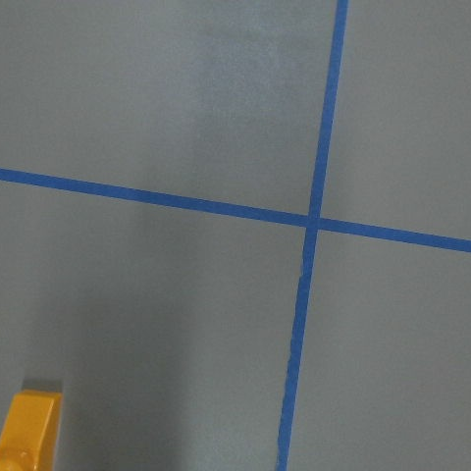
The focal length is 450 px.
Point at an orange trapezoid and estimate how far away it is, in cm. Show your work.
Pixel: (26, 432)
Edge pixels: (2, 428), (56, 436)
Apparent size = √((56 - 2)² + (436 - 428)²) = 55 px
Physical size ≈ 4.0 cm
Depth = focal length · physical size / apparent size = 450 · 4.0 / 55 = 32.7 cm
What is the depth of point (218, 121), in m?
0.39
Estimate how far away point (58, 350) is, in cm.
36.4
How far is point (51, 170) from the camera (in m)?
0.38
